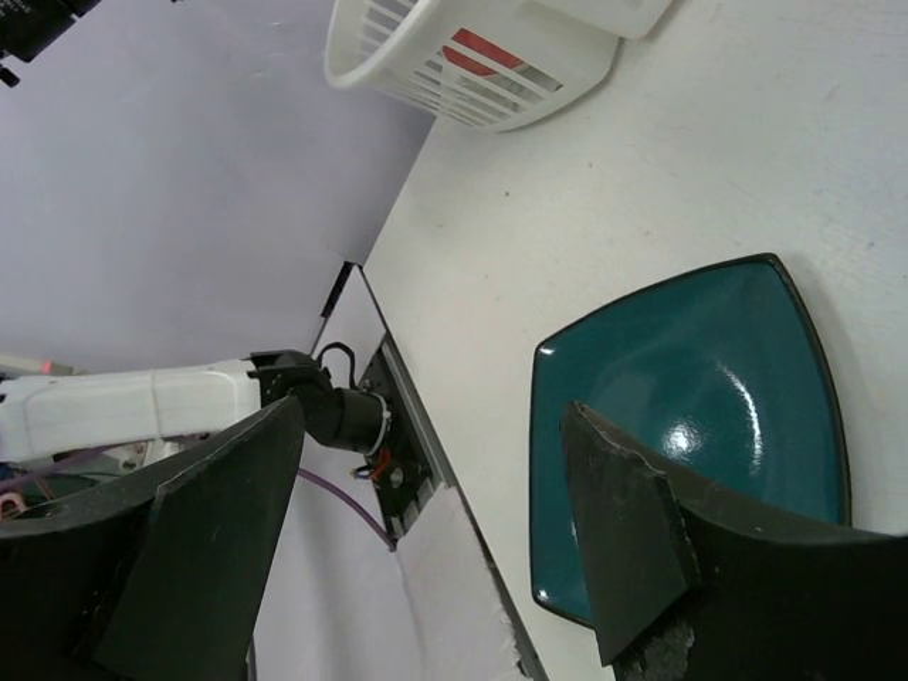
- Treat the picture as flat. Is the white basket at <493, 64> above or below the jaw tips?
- above
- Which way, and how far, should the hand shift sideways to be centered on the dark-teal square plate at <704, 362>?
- right 13.3 centimetres
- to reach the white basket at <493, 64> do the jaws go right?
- yep
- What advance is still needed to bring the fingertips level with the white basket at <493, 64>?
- 34.8 centimetres
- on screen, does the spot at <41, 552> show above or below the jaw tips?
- below
